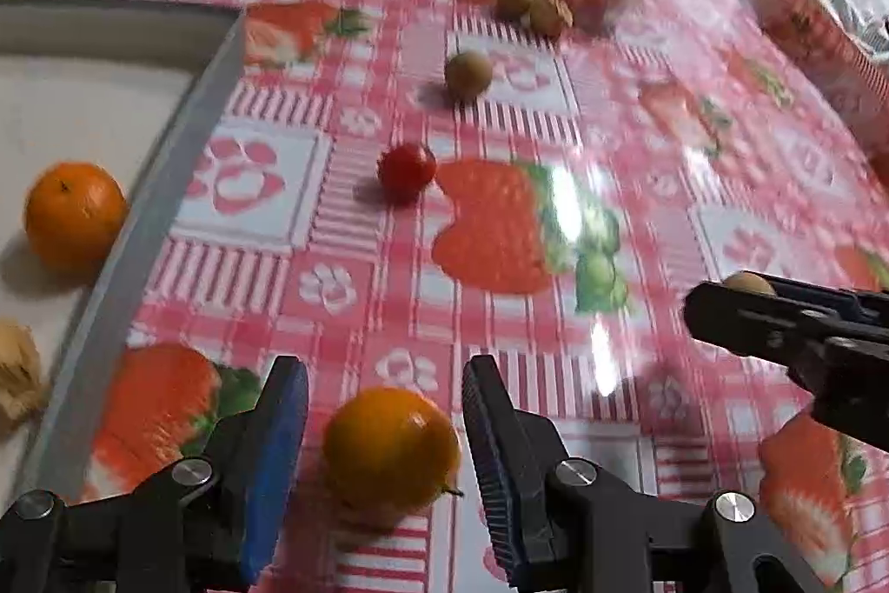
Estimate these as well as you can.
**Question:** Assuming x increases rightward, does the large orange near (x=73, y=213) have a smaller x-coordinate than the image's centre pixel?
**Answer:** Yes

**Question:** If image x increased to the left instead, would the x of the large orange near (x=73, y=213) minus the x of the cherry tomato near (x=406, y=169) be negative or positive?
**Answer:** Positive

